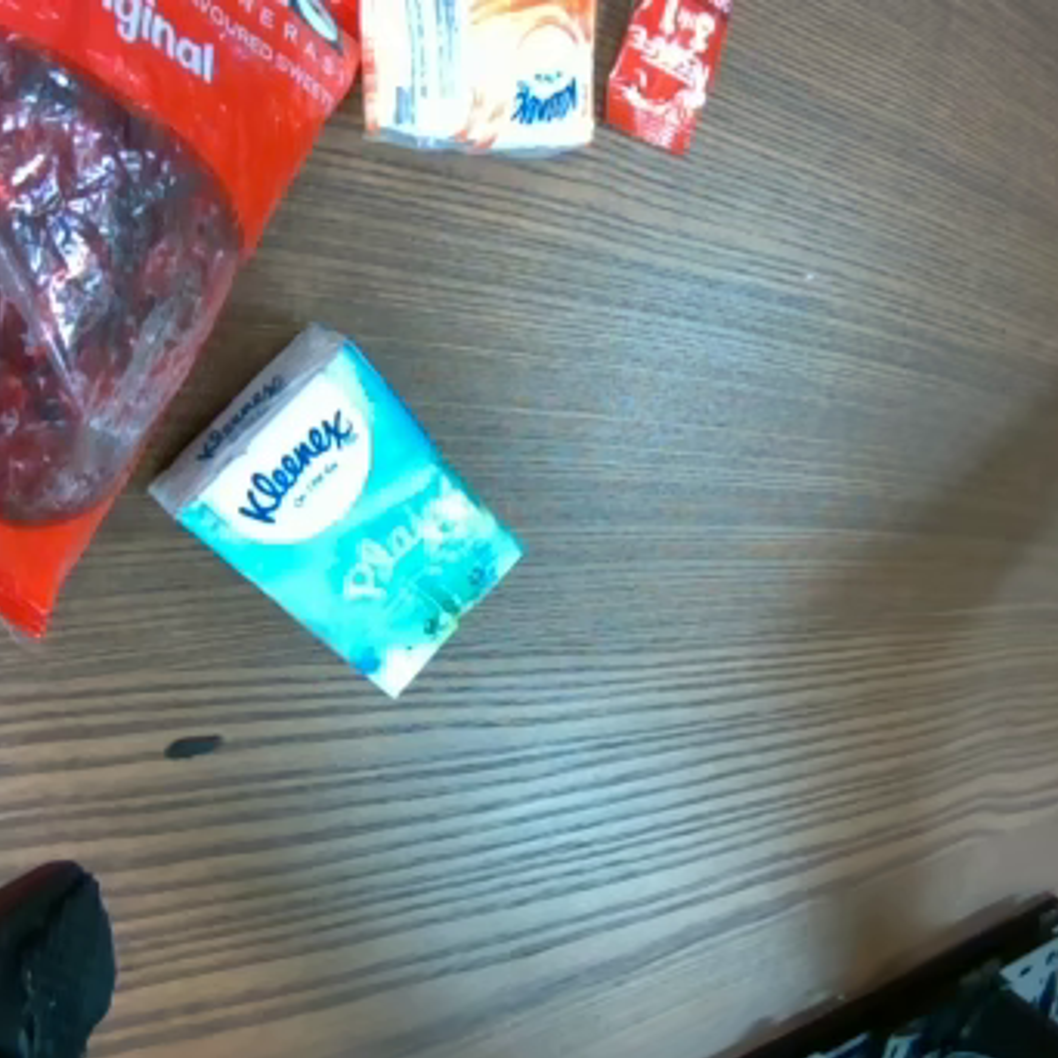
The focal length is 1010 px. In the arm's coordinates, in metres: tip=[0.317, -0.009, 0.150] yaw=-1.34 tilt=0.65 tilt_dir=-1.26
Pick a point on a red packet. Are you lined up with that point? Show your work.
Red packet: pixel (666, 60)
Going straight down, the gripper lands at: (171, 494)
Gap right in the image ≈ 0.141 m
Gap up in the image ≈ 0.085 m
Image right, in the arm's axes = (cos(yaw), sin(yaw)) = (cos(-1.34), sin(-1.34)) = (0.229, -0.973)
Image up, in the arm's axes = (-sin(yaw), cos(yaw)) = (0.973, 0.229)
Move = gap right × image right + gap up × image up = 0.141 × (0.229, -0.973) + 0.085 × (0.973, 0.229) = (0.115, -0.118) m
Goal = tip + move = (0.317, -0.009) + (0.115, -0.118) = (0.432, -0.127) m
Distance to move = √(0.115² + (-0.118)²) = 0.165 m
Lined up (within 0.02 m)? 0.165 ≥ 0.02, so no
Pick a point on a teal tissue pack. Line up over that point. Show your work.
Teal tissue pack: pixel (317, 490)
Going straight down, the gripper lands at: (171, 494)
Gap right in the image ≈ 0.026 m
Gap up in the image ≈ -0.001 m
Image right, in the arm's axes = (cos(yaw), sin(yaw)) = (cos(-1.34), sin(-1.34)) = (0.229, -0.973)
Image up, in the arm's axes = (-sin(yaw), cos(yaw)) = (0.973, 0.229)
Move = gap right × image right + gap up × image up = 0.026 × (0.229, -0.973) + (-0.001) × (0.973, 0.229) = (0.005, -0.026) m
Goal = tip + move = (0.317, -0.009) + (0.005, -0.026) = (0.322, -0.035) m
Distance to move = √(0.005² + (-0.026)²) = 0.026 m
Lined up to begin with (within 0.02 m)? 0.026 ≥ 0.02, so no
